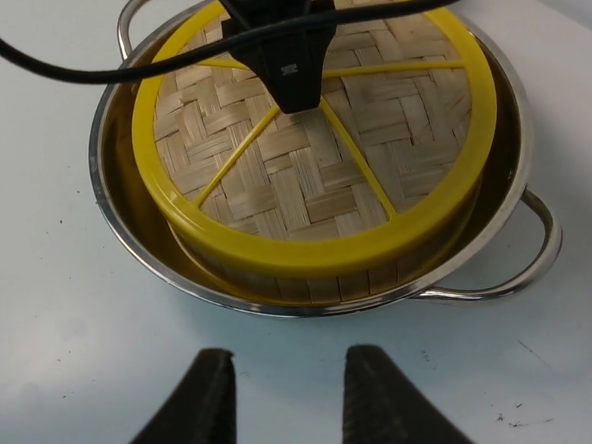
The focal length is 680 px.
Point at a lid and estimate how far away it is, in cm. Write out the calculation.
Pixel: (308, 193)
Opposite edges: (154, 198), (494, 111)
Span in pixels = √((494 − 154)² + (198 − 111)²) = 351 px
Actual span ≈ 20.8 cm
Distance = focal length × actual span ÷ span in pixels = 680 × 20.8 ÷ 351 = 40.3 cm
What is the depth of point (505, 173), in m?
0.420
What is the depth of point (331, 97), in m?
0.422
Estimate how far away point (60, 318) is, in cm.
46.9
